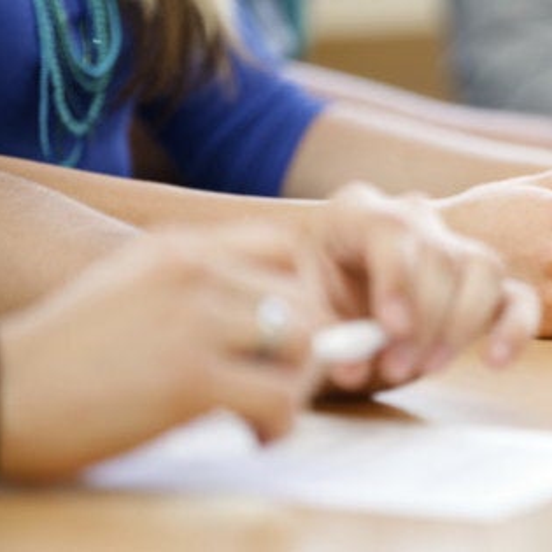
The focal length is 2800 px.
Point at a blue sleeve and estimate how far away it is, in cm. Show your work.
Position in the image: (237, 125)
Endpoints: (174, 160), (300, 90)
Span in pixels = √((300 − 174)² + (160 − 90)²) = 144 px
Real span ≈ 11.4 cm
Distance from the camera = focal length × real span ÷ span in pixels = 2800 × 11.4 ÷ 144 = 221.7 cm
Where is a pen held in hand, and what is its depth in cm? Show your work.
Position in the image: (347, 342)
Endpoints: (312, 349), (386, 335)
Span in pixels = √((386 − 312)² + (349 − 335)²) = 75 px
Real span ≈ 3.9 cm
Distance from the camera = focal length × real span ÷ span in pixels = 2800 × 3.9 ÷ 75 = 145.6 cm
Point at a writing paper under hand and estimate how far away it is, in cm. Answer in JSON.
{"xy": [374, 465], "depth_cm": 145.6}
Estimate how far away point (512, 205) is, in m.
1.749
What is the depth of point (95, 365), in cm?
137.0
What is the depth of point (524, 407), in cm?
157.8
